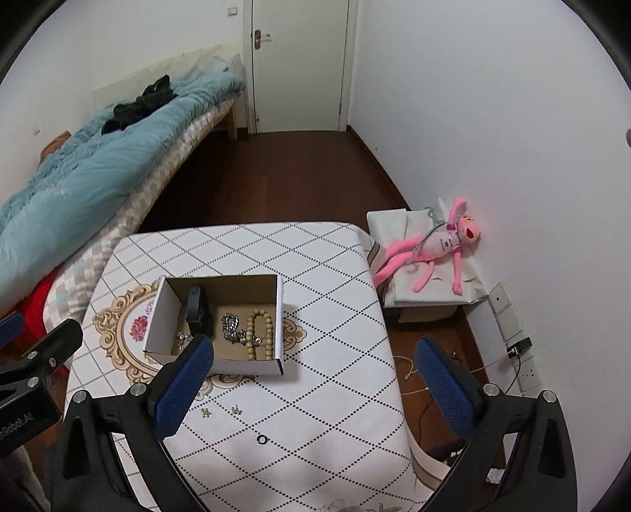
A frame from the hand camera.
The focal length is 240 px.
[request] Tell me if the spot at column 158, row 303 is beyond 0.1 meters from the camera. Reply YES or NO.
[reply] YES
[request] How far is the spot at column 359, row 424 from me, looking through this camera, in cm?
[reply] Roughly 25.6 centimeters from the viewpoint.
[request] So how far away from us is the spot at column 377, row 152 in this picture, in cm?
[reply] The depth is 147.8 centimeters.
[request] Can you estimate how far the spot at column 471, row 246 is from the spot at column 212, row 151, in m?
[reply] The distance is about 1.909 meters.
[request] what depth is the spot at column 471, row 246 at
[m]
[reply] It's 0.705 meters away.
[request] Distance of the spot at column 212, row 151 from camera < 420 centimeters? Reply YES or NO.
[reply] YES
